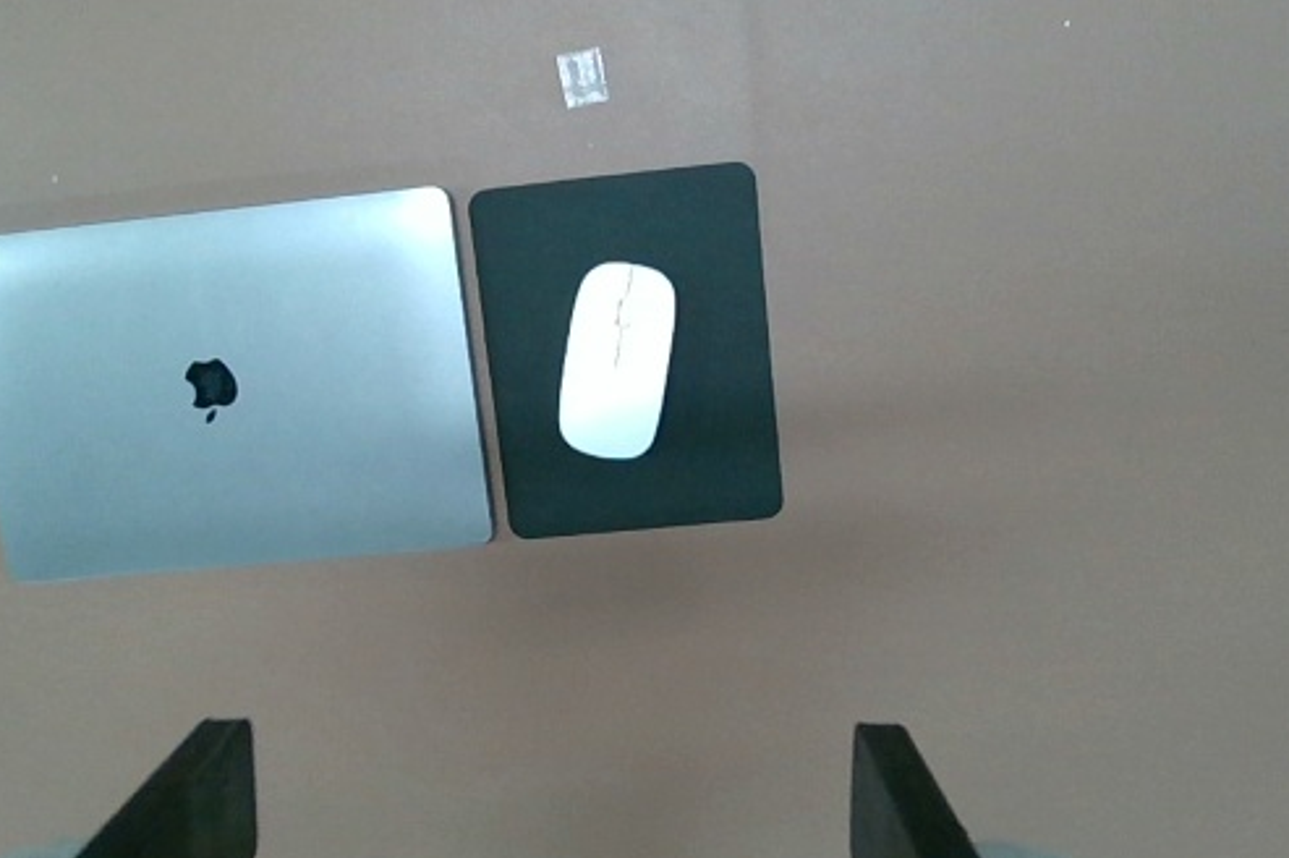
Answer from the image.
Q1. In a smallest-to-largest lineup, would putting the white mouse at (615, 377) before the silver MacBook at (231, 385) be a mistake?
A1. no

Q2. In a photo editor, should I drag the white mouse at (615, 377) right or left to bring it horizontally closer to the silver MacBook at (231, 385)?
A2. left

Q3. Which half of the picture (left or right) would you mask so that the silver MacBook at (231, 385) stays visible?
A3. right

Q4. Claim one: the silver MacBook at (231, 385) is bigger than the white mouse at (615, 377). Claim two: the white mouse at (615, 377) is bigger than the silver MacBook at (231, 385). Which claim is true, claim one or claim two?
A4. claim one

